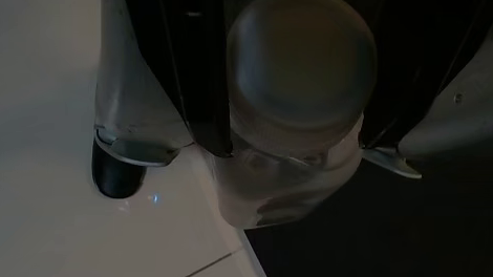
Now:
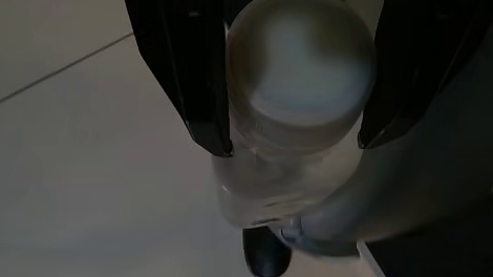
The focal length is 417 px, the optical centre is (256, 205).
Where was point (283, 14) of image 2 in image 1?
moved
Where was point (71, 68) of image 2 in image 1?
out of view
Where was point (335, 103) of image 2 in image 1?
moved
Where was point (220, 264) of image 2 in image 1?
[61, 178]
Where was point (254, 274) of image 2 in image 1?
[98, 193]
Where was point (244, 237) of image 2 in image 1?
[92, 153]
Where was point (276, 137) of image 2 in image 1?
moved
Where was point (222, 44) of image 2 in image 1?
on the gripper
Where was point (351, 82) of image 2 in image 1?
moved
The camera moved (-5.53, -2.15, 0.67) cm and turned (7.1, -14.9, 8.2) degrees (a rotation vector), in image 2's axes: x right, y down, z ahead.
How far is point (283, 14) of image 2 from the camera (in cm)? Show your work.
In image 1: it moved, so can't triangulate
Depth ≈ 9.3 cm
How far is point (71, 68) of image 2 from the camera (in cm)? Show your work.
In image 1: out of view, so can't triangulate
Depth ≈ 61.6 cm
